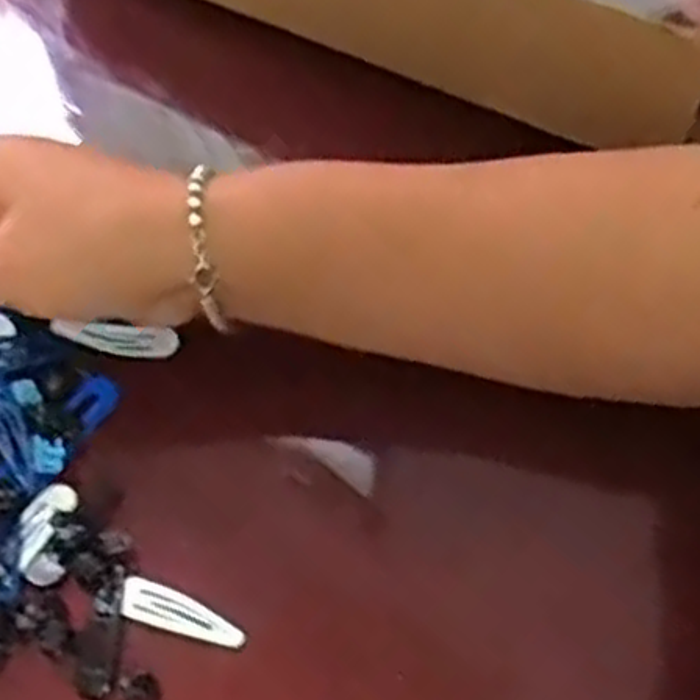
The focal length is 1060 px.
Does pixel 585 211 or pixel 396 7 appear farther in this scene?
pixel 396 7

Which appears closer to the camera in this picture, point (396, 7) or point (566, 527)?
point (566, 527)

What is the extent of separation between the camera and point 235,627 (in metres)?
0.36

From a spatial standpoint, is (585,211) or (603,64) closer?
(585,211)

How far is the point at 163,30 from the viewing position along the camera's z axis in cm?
52.5

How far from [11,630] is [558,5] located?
0.29m

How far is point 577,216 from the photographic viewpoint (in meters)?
0.35

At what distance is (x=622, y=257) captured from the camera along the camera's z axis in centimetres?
34.8

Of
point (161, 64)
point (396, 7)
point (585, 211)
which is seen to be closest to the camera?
point (585, 211)

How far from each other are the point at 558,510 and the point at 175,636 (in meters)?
0.15

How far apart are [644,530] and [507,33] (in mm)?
194

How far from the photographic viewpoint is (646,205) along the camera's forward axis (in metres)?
0.34

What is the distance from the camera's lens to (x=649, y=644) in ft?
1.21

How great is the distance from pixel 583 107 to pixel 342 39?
0.11 meters

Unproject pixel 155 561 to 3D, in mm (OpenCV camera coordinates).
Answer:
(-68, 75, 371)

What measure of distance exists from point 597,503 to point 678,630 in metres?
0.05

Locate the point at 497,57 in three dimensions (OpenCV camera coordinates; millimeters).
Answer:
(58, -115, 422)

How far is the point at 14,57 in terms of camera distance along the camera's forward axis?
70.3cm

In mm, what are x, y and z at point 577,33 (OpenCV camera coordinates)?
(83, -115, 393)

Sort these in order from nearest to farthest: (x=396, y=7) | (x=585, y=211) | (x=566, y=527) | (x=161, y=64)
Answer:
(x=585, y=211) → (x=566, y=527) → (x=396, y=7) → (x=161, y=64)

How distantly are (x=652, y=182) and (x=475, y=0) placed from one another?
112 millimetres

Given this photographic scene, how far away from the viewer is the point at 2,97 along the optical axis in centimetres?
69.9

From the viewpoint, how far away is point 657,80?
0.40m
